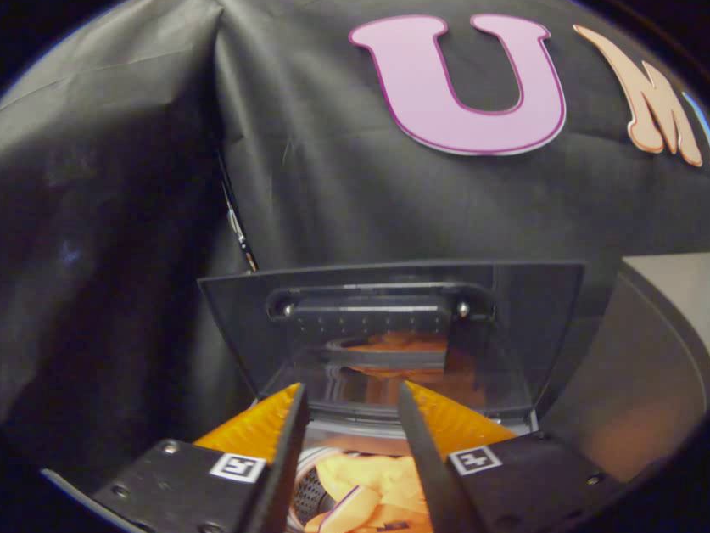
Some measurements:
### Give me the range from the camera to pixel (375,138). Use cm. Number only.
37.8

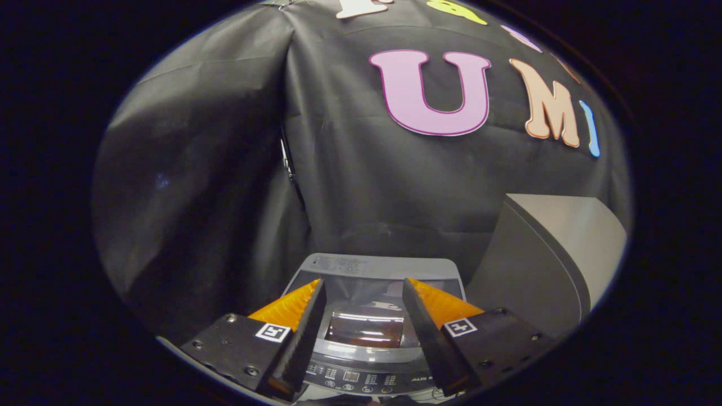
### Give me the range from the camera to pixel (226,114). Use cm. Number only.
18.7

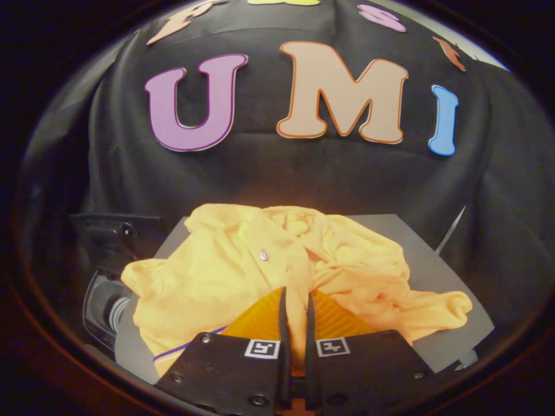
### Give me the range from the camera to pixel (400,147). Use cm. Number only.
41.5

